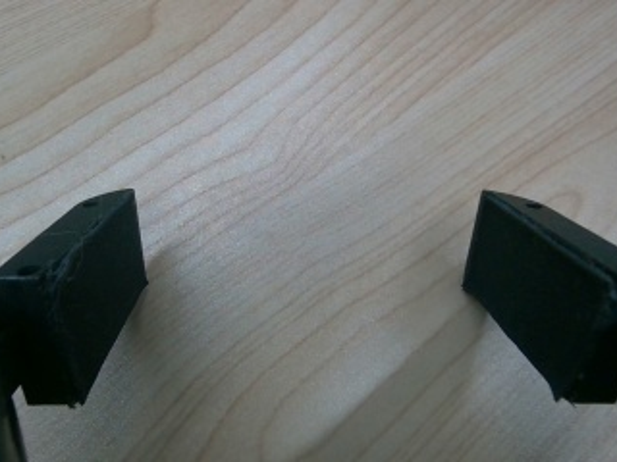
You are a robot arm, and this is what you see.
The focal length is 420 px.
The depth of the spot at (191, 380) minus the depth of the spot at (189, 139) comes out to -2.5 cm.
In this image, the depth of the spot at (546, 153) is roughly 13.1 cm.
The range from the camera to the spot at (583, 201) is 12.5 cm.
